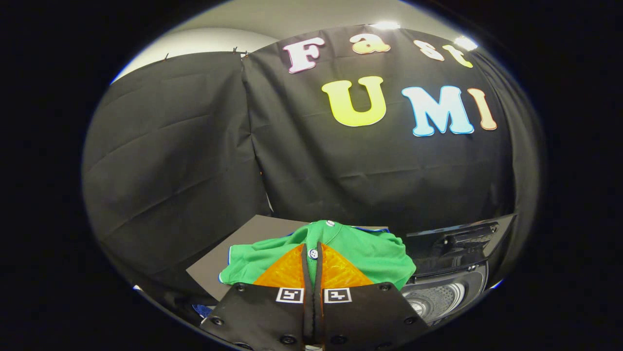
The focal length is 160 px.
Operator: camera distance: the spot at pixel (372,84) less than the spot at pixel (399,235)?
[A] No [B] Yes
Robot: [B]
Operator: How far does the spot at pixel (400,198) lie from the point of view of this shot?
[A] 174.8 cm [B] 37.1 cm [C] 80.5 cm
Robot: [C]
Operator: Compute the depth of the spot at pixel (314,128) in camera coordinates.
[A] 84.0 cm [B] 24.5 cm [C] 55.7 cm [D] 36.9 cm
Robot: [A]
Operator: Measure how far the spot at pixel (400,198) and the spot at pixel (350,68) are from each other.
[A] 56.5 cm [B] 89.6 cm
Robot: [B]
